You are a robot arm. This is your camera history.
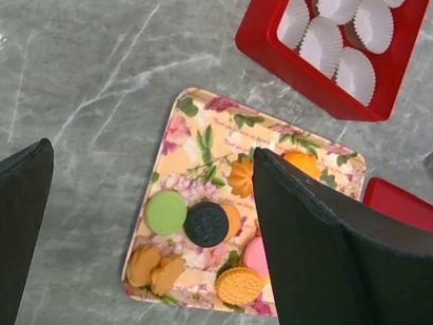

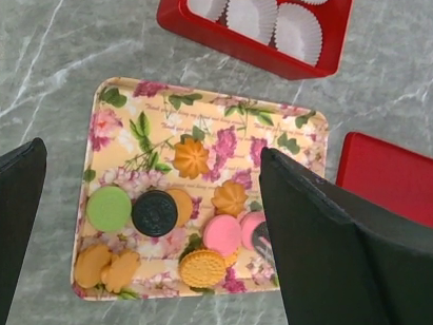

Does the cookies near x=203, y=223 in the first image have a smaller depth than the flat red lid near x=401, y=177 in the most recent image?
Yes.
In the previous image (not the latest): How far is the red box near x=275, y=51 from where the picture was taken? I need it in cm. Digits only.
41.4
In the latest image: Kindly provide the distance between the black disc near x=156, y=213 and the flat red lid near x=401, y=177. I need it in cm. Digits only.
39.1
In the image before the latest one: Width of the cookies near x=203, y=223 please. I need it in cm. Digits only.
4.5
